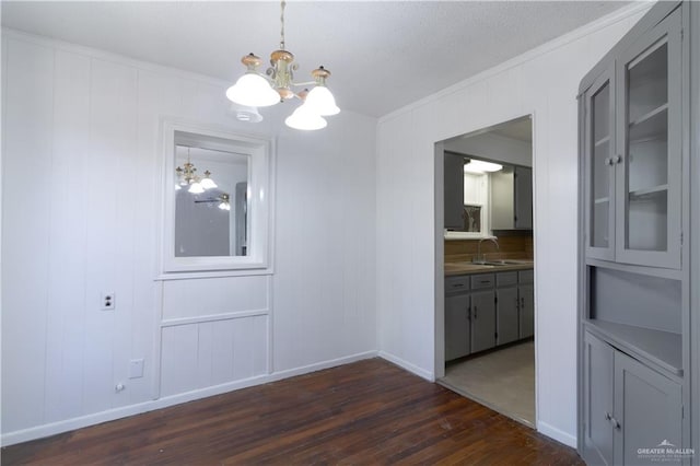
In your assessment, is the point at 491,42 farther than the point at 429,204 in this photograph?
No

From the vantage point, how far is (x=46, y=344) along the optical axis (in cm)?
232

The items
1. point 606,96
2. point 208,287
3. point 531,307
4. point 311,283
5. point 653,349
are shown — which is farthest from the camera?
point 531,307

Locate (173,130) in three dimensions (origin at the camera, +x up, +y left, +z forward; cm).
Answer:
(81, 139, 275)

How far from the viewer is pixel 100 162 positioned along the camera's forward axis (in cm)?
249

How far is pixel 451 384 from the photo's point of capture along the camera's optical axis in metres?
3.13

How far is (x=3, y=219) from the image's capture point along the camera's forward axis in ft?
7.22

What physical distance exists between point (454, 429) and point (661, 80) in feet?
7.48

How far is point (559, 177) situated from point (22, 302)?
3.61 meters

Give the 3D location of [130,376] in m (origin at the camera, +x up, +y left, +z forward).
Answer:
(-1.06, 1.62, 2.58)

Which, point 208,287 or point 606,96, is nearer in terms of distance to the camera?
point 606,96

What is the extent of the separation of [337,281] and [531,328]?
2.54m

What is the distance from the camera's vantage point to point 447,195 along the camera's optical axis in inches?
151

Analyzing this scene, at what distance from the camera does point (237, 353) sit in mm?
3025

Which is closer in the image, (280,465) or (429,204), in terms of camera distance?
(280,465)

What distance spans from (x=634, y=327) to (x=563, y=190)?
0.91 m

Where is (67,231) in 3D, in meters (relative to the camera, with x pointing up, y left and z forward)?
(0.01, 1.94, 2.39)

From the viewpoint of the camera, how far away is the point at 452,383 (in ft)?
10.4

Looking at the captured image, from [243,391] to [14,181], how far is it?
2225mm

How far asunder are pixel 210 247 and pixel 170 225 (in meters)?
0.45

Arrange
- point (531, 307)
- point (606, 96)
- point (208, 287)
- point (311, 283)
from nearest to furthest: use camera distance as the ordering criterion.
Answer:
point (606, 96)
point (208, 287)
point (311, 283)
point (531, 307)

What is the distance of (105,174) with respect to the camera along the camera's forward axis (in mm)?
2512

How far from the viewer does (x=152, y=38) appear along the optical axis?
2326 millimetres
